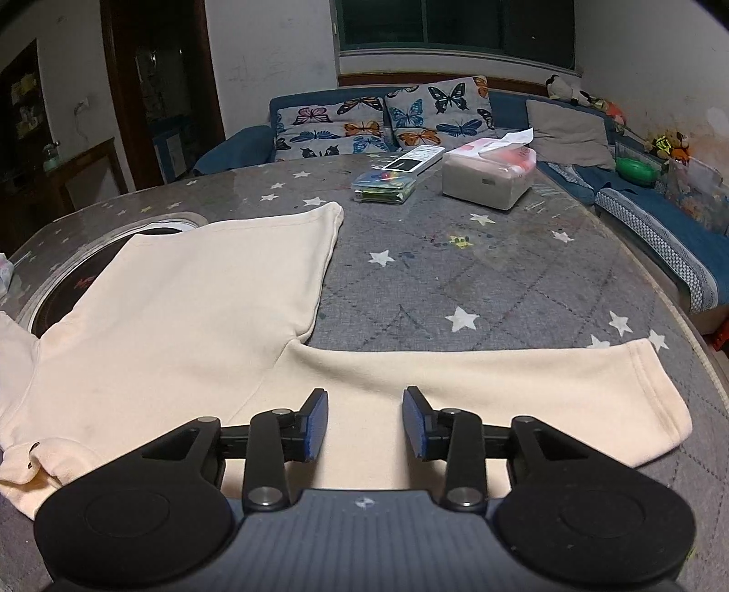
Seen from the camera, the tissue box @ [490, 175] lies at a depth of 33.2 cm.
Pixel [445, 141] and the shirt @ [196, 309] differ in depth, and the closer of them is the shirt @ [196, 309].
When pixel [207, 436] and pixel [564, 159] are compared by distance to the camera, the closer is pixel [207, 436].
The camera is separated from pixel [212, 376] by 18.7 cm.
Looking through the camera, pixel [546, 334] is about 20.5 cm away.
In the real scene, the tissue box @ [490, 175] and the shirt @ [196, 309] are separated by 32.1 cm, point to point.
Pixel [587, 169] and pixel [207, 436] sit about 212.4 cm from each other.
